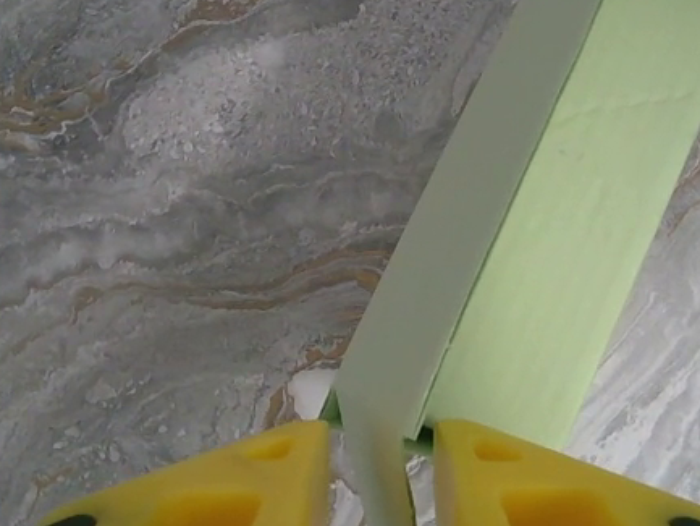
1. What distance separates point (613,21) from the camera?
roughly 4.5 in
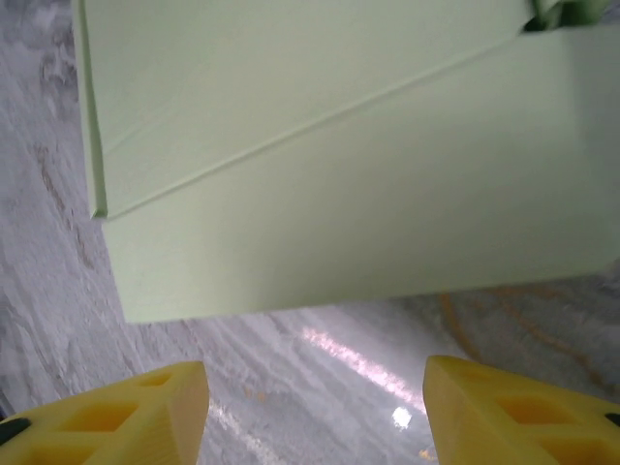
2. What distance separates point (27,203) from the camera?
roughly 11.5 in
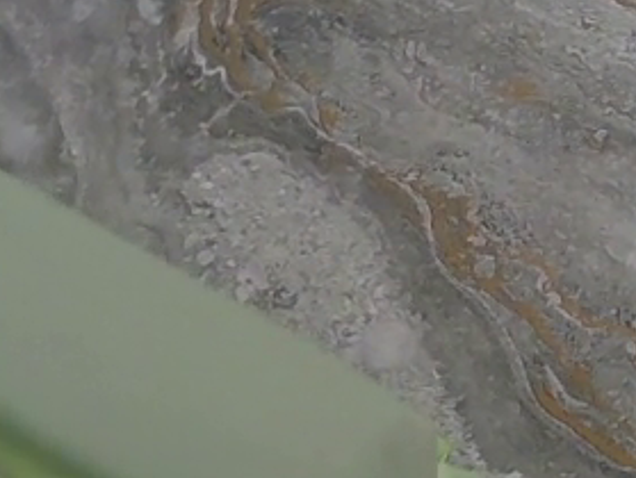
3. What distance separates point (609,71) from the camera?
roughly 8.8 in
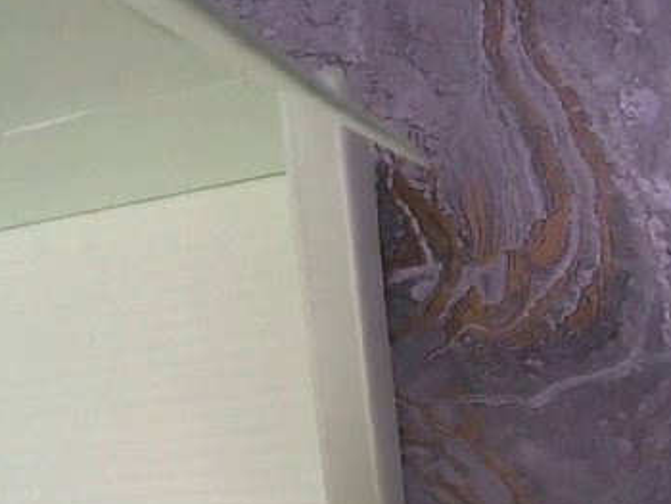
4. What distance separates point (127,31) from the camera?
roughly 3.2 in
